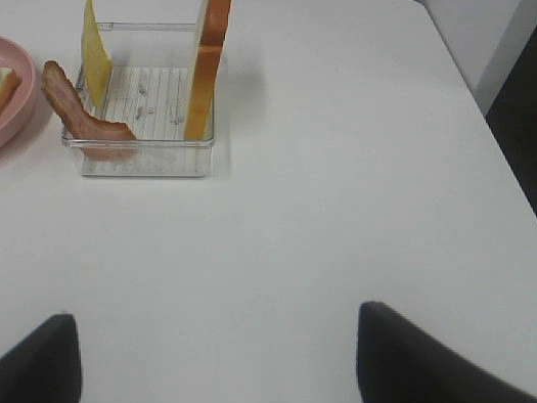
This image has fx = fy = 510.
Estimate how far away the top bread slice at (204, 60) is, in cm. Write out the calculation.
Real size ~ 2.1 cm
Edge pixels: (193, 58), (218, 63)
Size in the image = sqrt((218 - 193)**2 + (63 - 58)**2) = 25 px
Distance from the camera = focal length * real size / size in the image = 510 * 2.1 / 25 = 42.8 cm
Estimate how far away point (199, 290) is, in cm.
39.3
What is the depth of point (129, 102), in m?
0.541
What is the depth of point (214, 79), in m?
0.441
